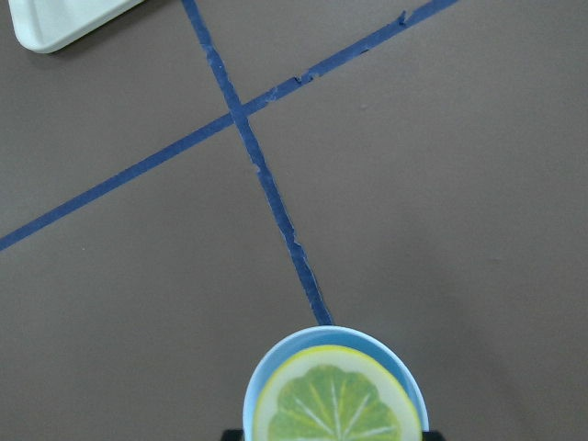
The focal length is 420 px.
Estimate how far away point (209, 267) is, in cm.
29.4
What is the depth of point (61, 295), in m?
0.32
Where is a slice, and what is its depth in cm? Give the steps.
Pixel: (329, 392)
Edge pixels: (261, 393), (405, 393)
Span in the image = 405 - 261 = 144 px
Physical span ≈ 4.5 cm
Distance from the camera = focal length × physical span / span in the image = 420 × 4.5 / 144 = 13.1 cm
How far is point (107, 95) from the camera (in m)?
0.34
